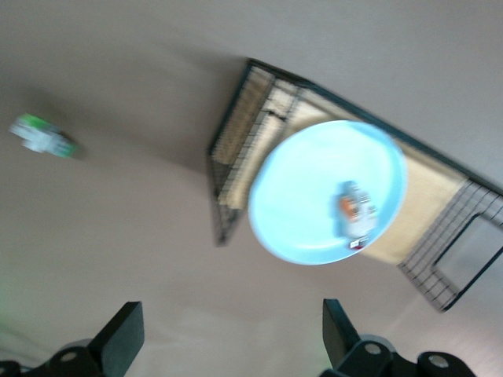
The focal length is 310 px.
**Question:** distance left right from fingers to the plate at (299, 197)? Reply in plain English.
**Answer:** Something like 2.5in right.

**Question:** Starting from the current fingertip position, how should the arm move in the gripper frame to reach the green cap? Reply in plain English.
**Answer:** Travel 10.6in left, 4.5in up and 9.8in forward.

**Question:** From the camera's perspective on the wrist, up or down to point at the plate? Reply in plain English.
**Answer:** Head up to aim at the plate.

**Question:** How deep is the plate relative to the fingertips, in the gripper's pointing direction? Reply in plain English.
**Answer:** I'd say 7.7in.

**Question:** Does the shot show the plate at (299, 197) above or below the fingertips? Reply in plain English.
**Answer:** The plate at (299, 197) appears above the fingertips in the shot.

